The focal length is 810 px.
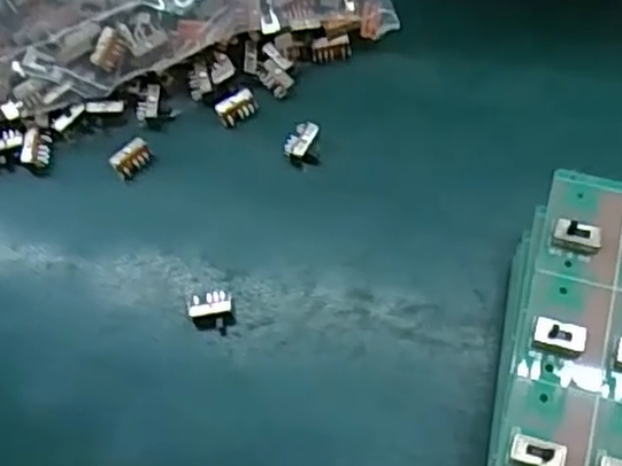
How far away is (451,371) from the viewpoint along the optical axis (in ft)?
0.80

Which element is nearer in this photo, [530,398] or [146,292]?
[530,398]

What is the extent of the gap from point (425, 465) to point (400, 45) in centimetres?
14.6

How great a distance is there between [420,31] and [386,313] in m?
0.11

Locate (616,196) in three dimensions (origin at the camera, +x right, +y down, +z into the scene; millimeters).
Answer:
(87, -10, 226)

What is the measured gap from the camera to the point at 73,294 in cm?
26.5

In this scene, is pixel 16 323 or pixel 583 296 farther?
pixel 16 323

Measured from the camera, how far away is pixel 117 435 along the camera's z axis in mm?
244

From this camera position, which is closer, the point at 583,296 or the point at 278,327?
the point at 583,296

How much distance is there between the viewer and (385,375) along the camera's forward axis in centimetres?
24.4

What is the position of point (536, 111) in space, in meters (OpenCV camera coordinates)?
(0.076, -0.041, 0.271)

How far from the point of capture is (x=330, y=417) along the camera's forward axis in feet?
0.79

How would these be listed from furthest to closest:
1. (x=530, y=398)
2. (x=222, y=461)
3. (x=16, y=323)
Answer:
(x=16, y=323) → (x=222, y=461) → (x=530, y=398)

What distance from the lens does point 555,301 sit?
0.21 m

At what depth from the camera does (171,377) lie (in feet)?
0.82

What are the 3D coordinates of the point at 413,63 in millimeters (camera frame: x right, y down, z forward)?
(36, -60, 286)

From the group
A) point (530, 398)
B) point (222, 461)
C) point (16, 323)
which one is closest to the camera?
point (530, 398)

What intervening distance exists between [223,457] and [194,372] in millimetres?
27

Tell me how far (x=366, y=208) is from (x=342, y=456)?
0.08 m

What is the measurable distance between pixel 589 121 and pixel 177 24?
141mm

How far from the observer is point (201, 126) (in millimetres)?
283

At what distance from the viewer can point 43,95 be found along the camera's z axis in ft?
0.91
